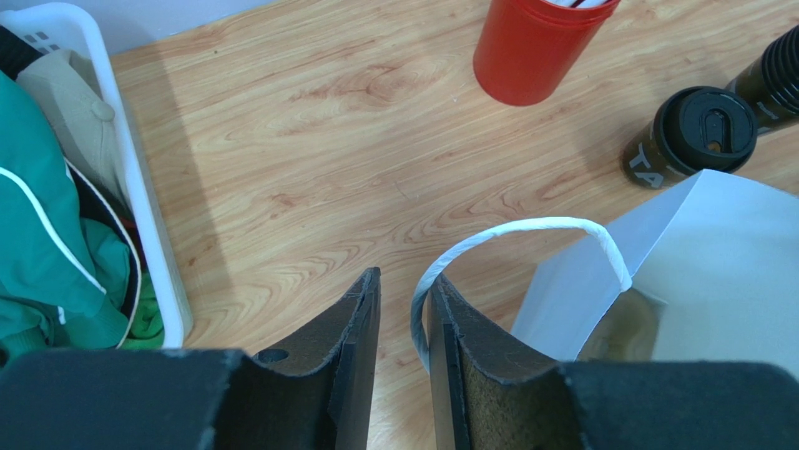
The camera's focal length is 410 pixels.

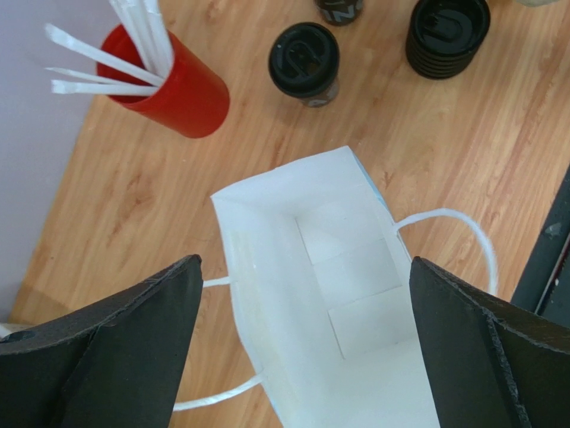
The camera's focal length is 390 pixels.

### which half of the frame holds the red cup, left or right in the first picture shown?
right

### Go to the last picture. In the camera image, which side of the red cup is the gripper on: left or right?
right

